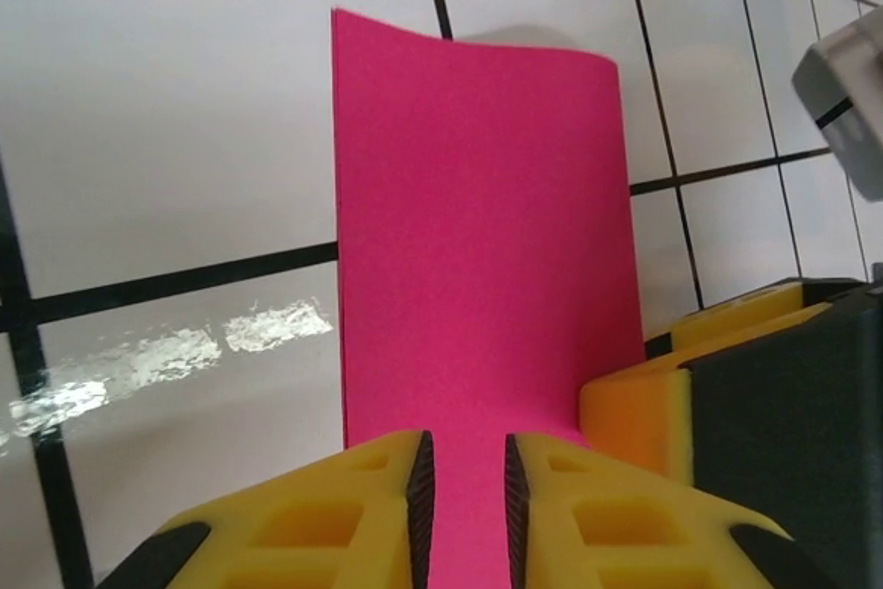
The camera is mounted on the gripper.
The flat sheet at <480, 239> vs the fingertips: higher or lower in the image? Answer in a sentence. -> The flat sheet at <480, 239> is higher in the image.
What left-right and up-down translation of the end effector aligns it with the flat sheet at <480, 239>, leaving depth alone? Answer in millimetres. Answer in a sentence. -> Aiming the tool tip at the flat sheet at <480, 239> without moving forward requires 3 millimetres to the right and 5 millimetres up.
